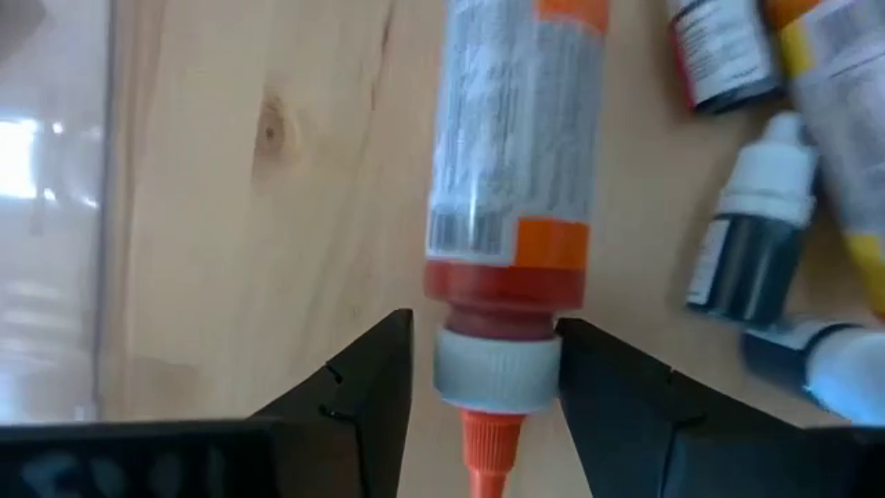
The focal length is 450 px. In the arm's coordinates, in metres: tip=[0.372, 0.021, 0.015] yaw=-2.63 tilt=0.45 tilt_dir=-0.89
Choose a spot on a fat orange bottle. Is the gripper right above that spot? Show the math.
Fat orange bottle: at (520, 89)
Going straight down, the gripper lands at: (487, 331)
Gap right in the picture ≈ 0.006 m
Gap up in the picture ≈ 0.048 m
Picture right, in the arm's axes = (cos(yaw), sin(yaw)) = (cos(-2.63), sin(-2.63)) = (-0.872, -0.490)
Picture up, in the arm's axes = (-sin(yaw), cos(yaw)) = (0.490, -0.872)
Move = gap right · picture right + gap up · picture up = 0.006 · (-0.872, -0.490) + 0.048 · (0.490, -0.872) = (0.018, -0.045) m
Goal = tip + move = (0.372, 0.021) + (0.018, -0.045) = (0.390, -0.024) m
Length of the move = √(0.018² + (-0.045)²) = 0.048 m
Lined up (within 0.02 m)? 0.048 ≥ 0.02, so no
